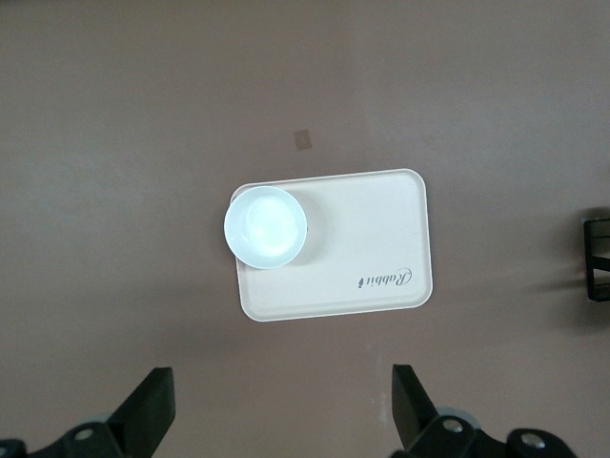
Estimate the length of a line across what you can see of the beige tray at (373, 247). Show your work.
Real span ≈ 21.9 cm
Edge pixels: (326, 177), (339, 314)
Span in the image = √((339 − 326)² + (314 − 177)²) = 138 px
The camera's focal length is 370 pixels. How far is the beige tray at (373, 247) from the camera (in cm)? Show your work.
Depth = focal length × real span ÷ span in the image = 370 × 21.9 ÷ 138 = 58.7 cm
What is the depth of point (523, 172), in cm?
57.8
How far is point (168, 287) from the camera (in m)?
0.595
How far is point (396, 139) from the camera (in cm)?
57.6
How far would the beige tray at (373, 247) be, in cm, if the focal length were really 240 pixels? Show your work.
Depth = focal length × real span ÷ span in the image = 240 × 21.9 ÷ 138 = 38.1 cm
